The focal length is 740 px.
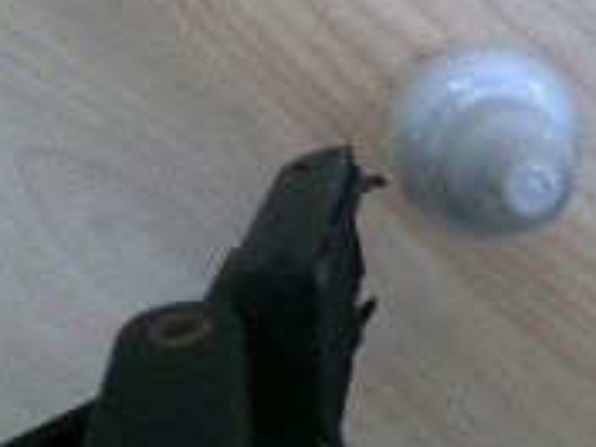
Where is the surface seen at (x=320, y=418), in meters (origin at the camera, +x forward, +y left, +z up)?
(0.078, -0.003, -0.020)

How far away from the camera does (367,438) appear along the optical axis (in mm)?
176

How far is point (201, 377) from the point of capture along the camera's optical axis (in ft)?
0.220

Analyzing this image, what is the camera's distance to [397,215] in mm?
162

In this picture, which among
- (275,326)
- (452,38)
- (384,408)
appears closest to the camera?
(275,326)

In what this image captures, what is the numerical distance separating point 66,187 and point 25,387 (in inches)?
1.87

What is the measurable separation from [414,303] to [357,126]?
4.2 centimetres

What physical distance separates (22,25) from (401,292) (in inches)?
3.87

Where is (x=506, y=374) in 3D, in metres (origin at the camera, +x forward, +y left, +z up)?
(0.168, -0.048, -0.035)

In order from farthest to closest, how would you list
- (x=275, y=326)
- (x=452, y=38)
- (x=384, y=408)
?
(x=384, y=408) > (x=452, y=38) > (x=275, y=326)

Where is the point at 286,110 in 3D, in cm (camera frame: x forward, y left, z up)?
(16.0, 0.2, 2.4)

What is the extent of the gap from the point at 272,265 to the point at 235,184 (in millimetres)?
90

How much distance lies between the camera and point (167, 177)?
0.167 m

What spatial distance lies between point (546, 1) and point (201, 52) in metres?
0.074

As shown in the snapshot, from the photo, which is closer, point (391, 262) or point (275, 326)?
point (275, 326)

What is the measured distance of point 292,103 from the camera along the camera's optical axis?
15.9 cm

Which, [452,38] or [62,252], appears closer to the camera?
[452,38]

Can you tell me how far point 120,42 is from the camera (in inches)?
6.33

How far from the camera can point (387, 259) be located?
165 millimetres

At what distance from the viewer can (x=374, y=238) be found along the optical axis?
16.4 cm

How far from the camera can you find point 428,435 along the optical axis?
174mm

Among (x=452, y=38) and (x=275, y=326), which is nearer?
(x=275, y=326)
